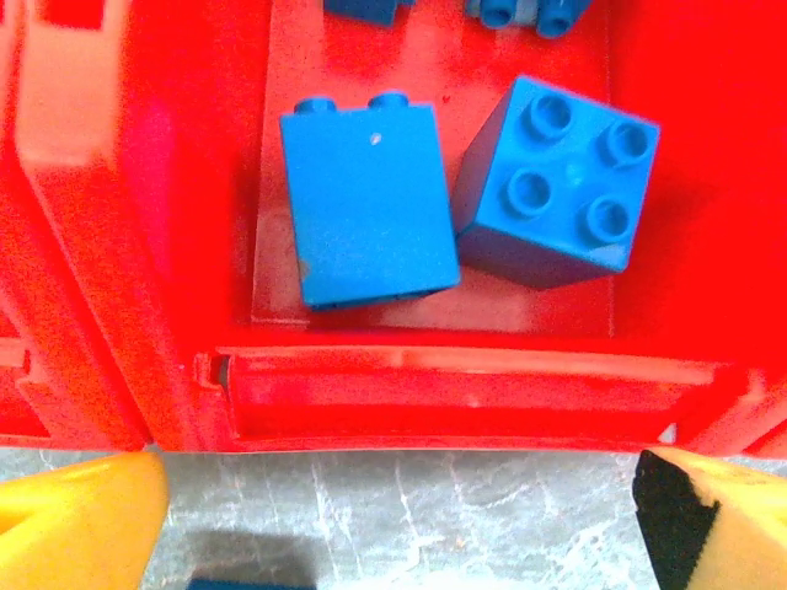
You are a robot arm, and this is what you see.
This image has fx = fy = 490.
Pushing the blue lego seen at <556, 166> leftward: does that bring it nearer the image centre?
Yes.
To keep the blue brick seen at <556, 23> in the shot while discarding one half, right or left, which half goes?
Left.
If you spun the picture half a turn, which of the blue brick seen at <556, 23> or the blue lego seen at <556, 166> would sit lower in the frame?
The blue brick.
